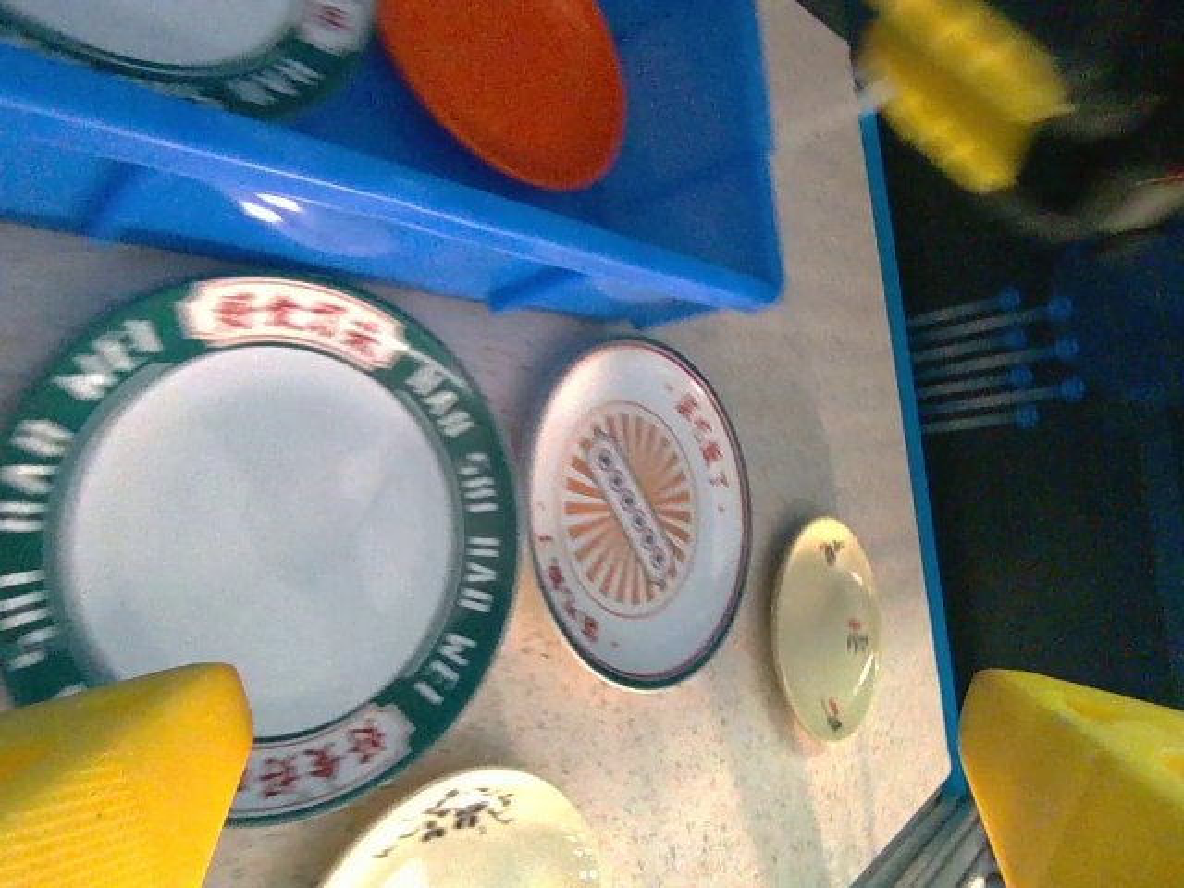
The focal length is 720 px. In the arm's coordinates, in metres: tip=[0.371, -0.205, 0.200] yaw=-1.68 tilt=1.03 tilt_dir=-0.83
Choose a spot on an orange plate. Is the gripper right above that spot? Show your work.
Orange plate: pixel (520, 74)
Going straight down, the gripper lands at: (158, 648)
Error right in the picture ~ 0.120 m
Error up in the picture ~ 0.265 m
Picture right, in the arm's axes = (cos(yaw), sin(yaw)) = (cos(-1.68), sin(-1.68)) = (-0.109, -0.994)
Picture up, in the arm's axes = (-sin(yaw), cos(yaw)) = (0.994, -0.109)
Move = error right * picture right + error up * picture up = 0.120 * (-0.109, -0.994) + 0.265 * (0.994, -0.109) = (0.250, -0.148) m
Goal = tip + move = (0.371, -0.205) + (0.250, -0.148) = (0.621, -0.353) m
Distance to move = sqrt(0.250**2 + (-0.148)**2) = 0.291 m
Lined up (within 0.02 m)? 0.291 >= 0.02, so no
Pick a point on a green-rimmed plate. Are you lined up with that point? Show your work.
Green-rimmed plate: pixel (256, 472)
Going straight down, the gripper lands at: (158, 648)
Error right in the picture ~ 0.023 m
Error up in the picture ~ 0.057 m
Picture right, in the arm's axes = (cos(yaw), sin(yaw)) = (cos(-1.68), sin(-1.68)) = (-0.109, -0.994)
Picture up, in the arm's axes = (-sin(yaw), cos(yaw)) = (0.994, -0.109)
Move = error right * picture right + error up * picture up = 0.023 * (-0.109, -0.994) + 0.057 * (0.994, -0.109) = (0.054, -0.029) m
Goal = tip + move = (0.371, -0.205) + (0.054, -0.029) = (0.425, -0.234) m
Distance to move = sqrt(0.054**2 + (-0.029)**2) = 0.061 m
Lined up (within 0.02 m)? 0.061 >= 0.02, so no
